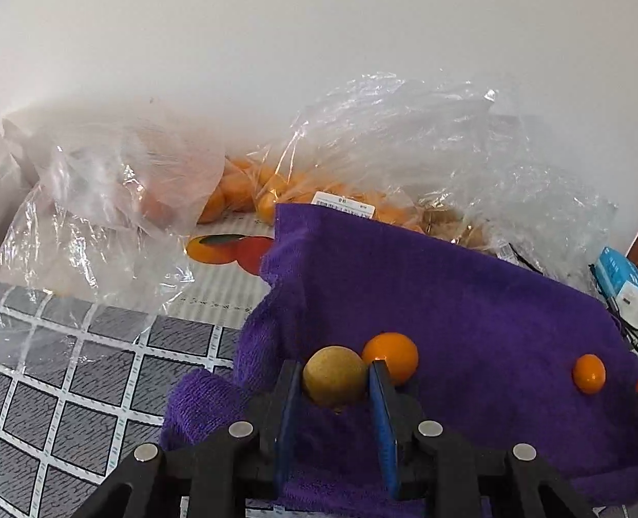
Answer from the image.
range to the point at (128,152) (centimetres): 21.3
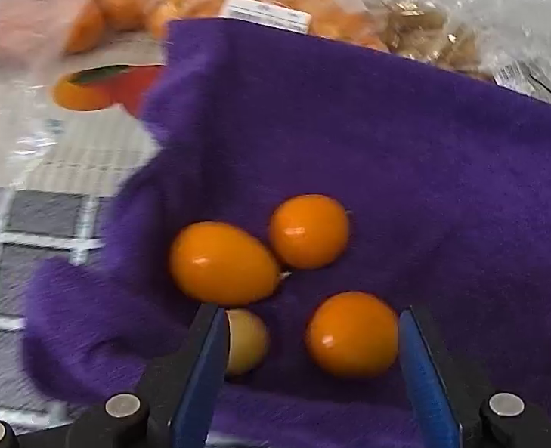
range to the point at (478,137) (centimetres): 26.8
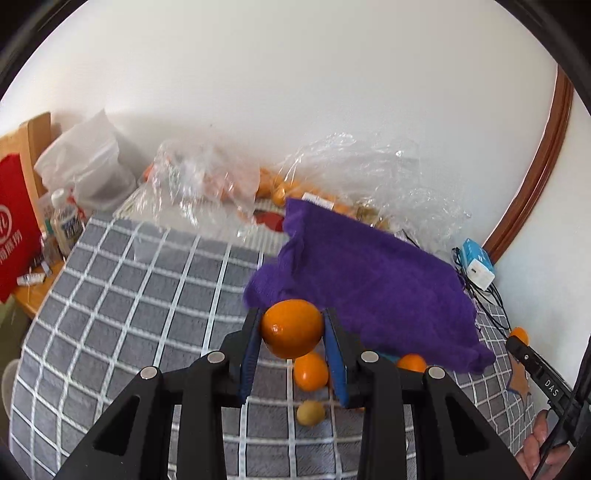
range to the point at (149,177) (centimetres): 25.9
